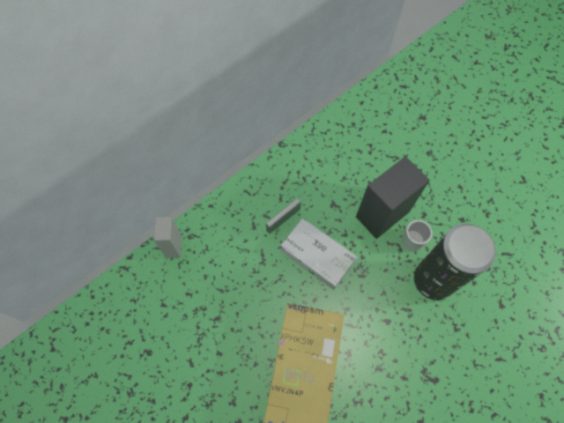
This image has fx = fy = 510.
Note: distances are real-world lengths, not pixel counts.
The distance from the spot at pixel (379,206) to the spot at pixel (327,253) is 9.0 centimeters.
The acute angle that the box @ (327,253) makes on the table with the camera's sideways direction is 37 degrees.
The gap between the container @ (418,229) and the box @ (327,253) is 6.5 centimeters.
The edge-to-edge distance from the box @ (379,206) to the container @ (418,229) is 1.5 centimeters.
